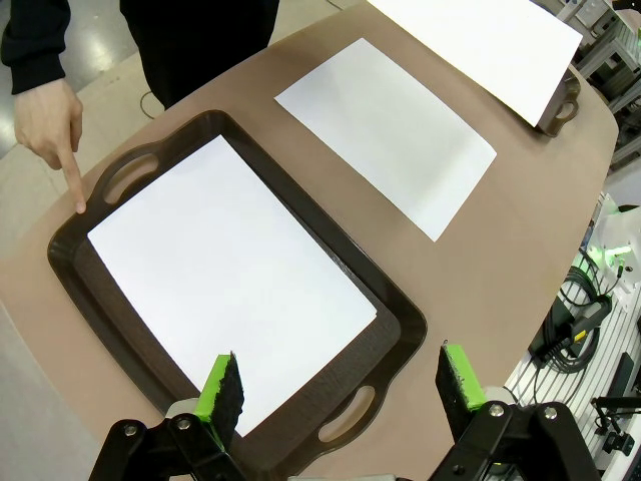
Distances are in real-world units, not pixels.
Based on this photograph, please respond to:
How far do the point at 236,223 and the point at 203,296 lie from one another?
0.09 m

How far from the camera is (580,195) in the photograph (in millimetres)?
576

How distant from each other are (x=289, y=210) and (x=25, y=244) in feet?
1.17

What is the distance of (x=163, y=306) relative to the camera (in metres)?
0.38

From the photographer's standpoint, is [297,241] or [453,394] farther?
[297,241]

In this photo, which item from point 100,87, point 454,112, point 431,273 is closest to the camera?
point 431,273

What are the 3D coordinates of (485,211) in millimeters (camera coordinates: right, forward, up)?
(241, 506, 67)

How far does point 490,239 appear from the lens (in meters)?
0.50

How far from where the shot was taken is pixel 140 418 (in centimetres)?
34.6

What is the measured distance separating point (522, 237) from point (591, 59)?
2009 millimetres

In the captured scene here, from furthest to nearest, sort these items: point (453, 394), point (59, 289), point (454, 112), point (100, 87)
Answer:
point (100, 87) → point (454, 112) → point (59, 289) → point (453, 394)

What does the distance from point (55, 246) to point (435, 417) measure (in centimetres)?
52.0

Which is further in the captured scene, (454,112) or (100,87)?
(100,87)

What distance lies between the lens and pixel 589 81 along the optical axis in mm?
1774

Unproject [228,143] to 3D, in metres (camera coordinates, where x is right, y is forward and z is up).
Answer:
(-0.124, 0.436, 0.144)

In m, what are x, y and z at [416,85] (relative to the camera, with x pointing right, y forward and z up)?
(0.149, 0.535, 0.279)

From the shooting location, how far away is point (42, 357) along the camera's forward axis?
0.33m

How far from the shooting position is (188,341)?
0.38 meters

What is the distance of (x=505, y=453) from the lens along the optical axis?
90 millimetres

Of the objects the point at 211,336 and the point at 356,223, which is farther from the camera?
the point at 356,223

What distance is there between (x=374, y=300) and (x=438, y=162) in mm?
232

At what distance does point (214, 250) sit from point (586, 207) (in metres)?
0.67

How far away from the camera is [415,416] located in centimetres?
41.7
